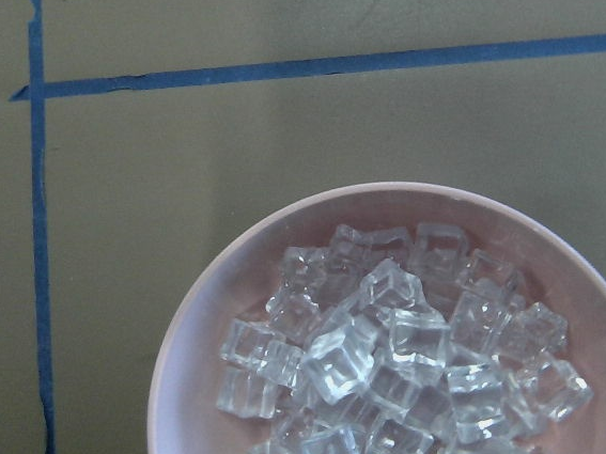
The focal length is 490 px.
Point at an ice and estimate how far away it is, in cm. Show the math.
Pixel: (246, 393)
Edges: (220, 386), (275, 403)
Size in pixels = sqrt((275 - 220)**2 + (403 - 386)**2) = 58 px
Real size ~ 2.9 cm
Distance from the camera = focal length * real size / size in pixels = 490 * 2.9 / 58 = 24.5 cm
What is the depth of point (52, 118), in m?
0.316
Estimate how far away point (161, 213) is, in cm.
30.8
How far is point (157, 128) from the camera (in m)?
0.309
